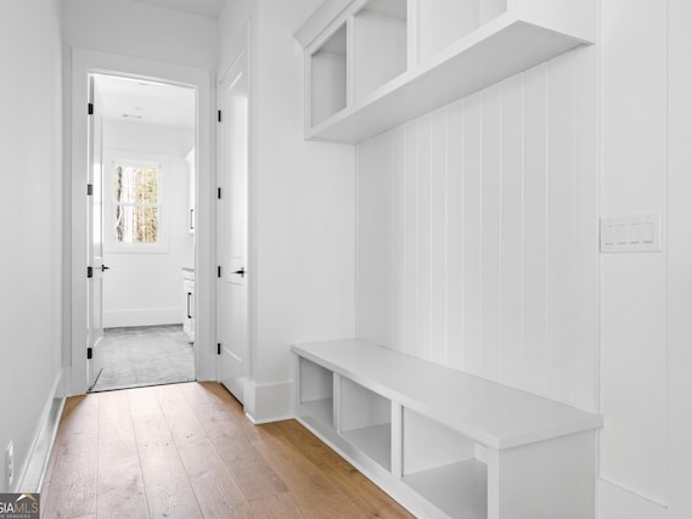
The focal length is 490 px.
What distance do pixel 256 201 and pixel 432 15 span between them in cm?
143

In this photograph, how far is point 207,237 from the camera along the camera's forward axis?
12.5 feet

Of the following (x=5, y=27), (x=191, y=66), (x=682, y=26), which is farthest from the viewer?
(x=191, y=66)

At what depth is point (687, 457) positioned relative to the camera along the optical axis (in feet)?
4.39

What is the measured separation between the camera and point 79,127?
348 centimetres

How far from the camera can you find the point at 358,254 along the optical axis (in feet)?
9.94

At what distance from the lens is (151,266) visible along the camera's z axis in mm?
6962

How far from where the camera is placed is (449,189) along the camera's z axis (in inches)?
86.7

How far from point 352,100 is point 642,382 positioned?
174 centimetres

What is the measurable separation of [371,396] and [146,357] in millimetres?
3023

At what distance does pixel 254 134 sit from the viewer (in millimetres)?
2889

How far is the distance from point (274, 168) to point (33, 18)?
131cm

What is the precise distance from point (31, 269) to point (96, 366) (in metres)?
1.94

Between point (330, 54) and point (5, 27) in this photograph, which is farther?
point (330, 54)

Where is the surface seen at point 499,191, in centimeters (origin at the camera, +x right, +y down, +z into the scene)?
(61, -27, 192)

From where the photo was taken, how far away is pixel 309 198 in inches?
117

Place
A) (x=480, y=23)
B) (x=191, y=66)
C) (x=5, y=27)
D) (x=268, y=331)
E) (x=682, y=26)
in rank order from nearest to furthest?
1. (x=682, y=26)
2. (x=5, y=27)
3. (x=480, y=23)
4. (x=268, y=331)
5. (x=191, y=66)

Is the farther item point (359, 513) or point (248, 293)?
point (248, 293)

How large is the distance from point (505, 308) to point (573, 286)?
320 mm

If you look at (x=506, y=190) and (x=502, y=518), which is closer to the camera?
(x=502, y=518)

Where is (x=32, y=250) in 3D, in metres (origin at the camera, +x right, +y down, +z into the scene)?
(-1.34, -0.04, 2.09)

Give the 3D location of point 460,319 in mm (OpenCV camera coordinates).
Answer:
(507, 264, 2143)

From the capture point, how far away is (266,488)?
201cm
